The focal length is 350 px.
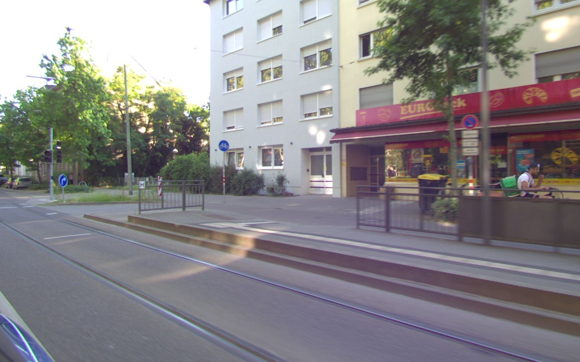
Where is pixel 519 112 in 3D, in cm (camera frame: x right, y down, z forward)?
(853, -249, 1255)

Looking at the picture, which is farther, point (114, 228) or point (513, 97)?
point (513, 97)

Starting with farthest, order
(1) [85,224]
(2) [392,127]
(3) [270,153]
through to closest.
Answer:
1. (3) [270,153]
2. (2) [392,127]
3. (1) [85,224]

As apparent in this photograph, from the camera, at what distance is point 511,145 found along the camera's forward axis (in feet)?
44.9

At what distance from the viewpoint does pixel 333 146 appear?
1915 cm

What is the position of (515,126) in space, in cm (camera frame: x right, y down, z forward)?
(816, -192, 1226)

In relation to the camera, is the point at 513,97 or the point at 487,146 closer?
the point at 487,146

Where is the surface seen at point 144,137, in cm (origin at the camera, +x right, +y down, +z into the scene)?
(-1843, -537, 4426)

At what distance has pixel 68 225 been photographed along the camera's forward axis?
35.8 ft

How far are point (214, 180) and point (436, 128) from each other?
1498 cm

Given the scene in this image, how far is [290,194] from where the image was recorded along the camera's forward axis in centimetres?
2110

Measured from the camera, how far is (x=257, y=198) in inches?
798

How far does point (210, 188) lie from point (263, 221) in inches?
621

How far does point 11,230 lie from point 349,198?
1363cm

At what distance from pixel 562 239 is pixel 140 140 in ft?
142

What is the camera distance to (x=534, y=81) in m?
12.9

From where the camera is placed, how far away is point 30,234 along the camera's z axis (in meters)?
9.16

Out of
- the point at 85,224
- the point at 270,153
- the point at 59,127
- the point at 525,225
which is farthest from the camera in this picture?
the point at 59,127

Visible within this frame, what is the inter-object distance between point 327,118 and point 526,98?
9.58 metres

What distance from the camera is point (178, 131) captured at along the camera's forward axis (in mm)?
50544

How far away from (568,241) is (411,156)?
41.3 ft

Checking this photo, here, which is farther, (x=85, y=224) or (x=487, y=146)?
(x=85, y=224)

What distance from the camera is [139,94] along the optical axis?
4938 centimetres
